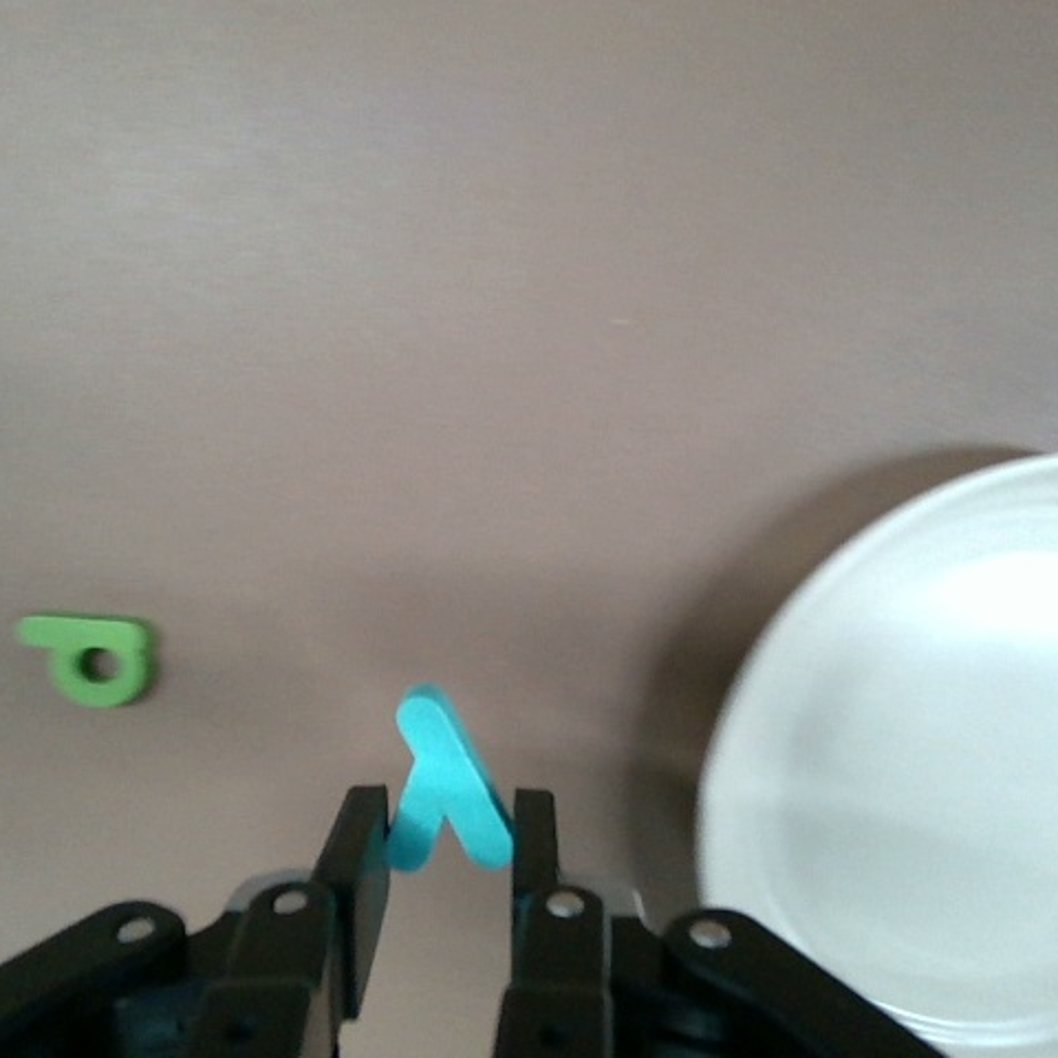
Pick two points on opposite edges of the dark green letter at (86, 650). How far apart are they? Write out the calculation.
Actual span ≈ 2.4 cm
Opposite edges: (84, 703), (88, 615)
Apparent span = sqrt((88 - 84)^2 + (703 - 615)^2) = 88 px
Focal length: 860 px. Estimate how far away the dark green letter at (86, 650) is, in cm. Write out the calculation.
Depth = focal length * actual span / apparent span = 860 * 2.4 / 88 = 23.5 cm
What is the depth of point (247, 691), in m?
0.236
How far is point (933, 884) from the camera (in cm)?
24.8
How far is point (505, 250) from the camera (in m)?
0.222
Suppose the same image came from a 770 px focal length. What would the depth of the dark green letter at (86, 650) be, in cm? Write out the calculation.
Depth = focal length * actual span / apparent span = 770 * 2.4 / 88 = 21.0 cm
